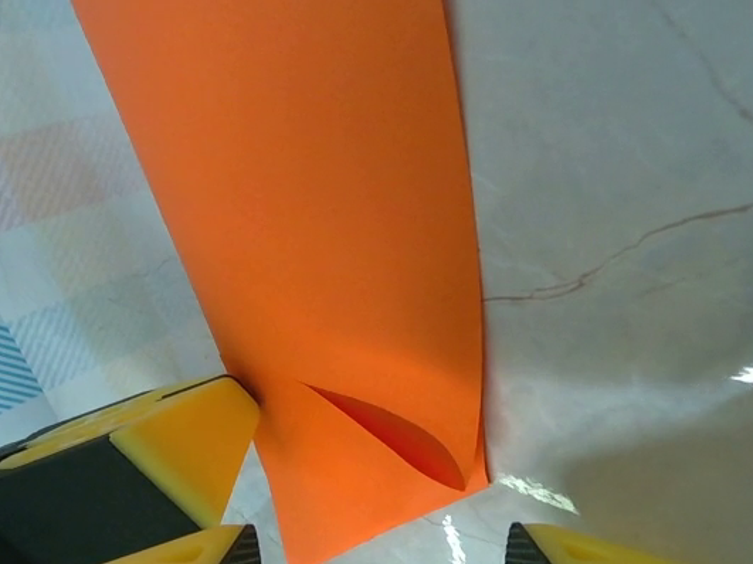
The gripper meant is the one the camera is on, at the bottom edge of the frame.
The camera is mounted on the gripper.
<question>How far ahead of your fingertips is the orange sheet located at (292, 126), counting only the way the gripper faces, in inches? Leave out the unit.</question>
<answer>1.4</answer>
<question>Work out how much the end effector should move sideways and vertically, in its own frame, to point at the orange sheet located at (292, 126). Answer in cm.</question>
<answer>1.6 to the left and 6.3 up</answer>
